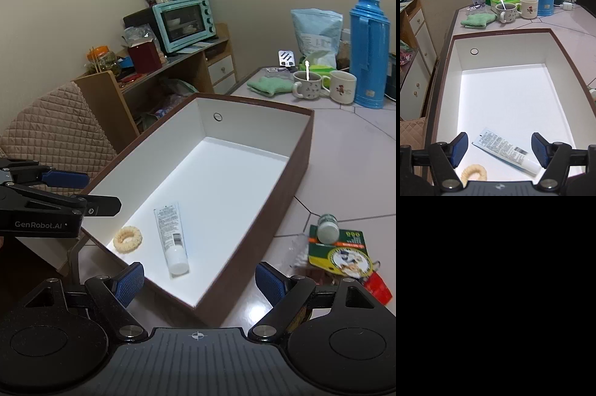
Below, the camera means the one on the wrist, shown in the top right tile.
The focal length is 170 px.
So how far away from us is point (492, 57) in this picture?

About 43.5 centimeters

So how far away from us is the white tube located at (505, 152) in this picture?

About 28.8 centimeters

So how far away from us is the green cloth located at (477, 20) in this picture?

About 62.3 centimeters

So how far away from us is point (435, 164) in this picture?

About 7.6 centimeters

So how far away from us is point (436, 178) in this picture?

About 6.4 centimeters

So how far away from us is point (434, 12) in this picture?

About 122.0 centimeters

